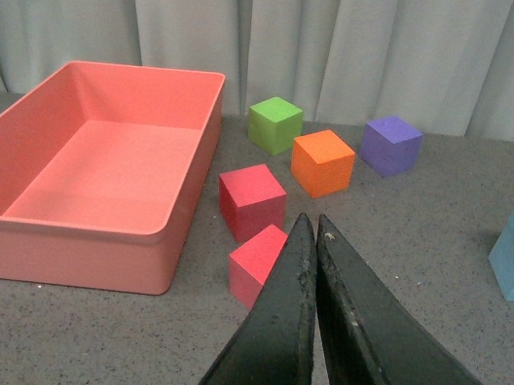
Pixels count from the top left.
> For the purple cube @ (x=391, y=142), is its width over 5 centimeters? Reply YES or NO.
YES
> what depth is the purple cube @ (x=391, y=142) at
53.0 centimeters
